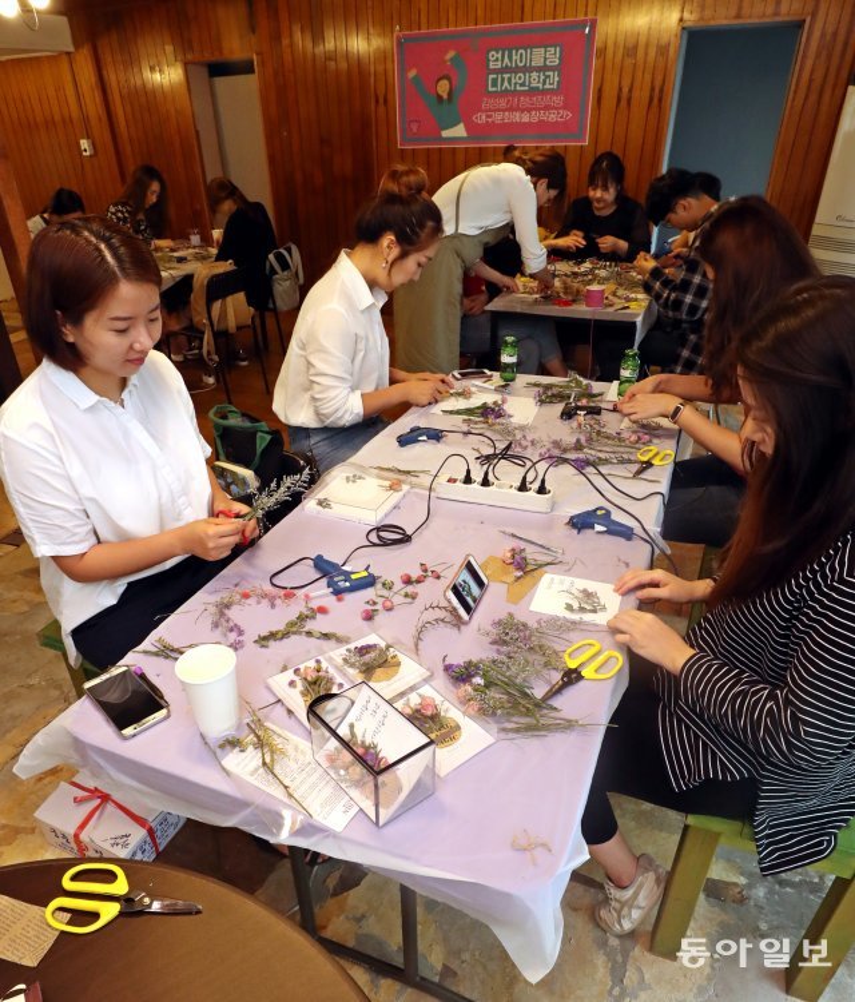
How much distance separates the camera from the pair of scissors at (108, 906)? I need it in cm.

Around 87.0cm

what depth is the glass terrarium box at (372, 751) at
I need it in cm.

Around 92.0cm

Do you think the paper card at (295, 779) or the gift box with ribbon at (103, 822) is closer to the camera?

The paper card

Please tell me the depth of the white paper cup at (211, 687) as seen from the camera. I need it in cm.

Around 98.0cm

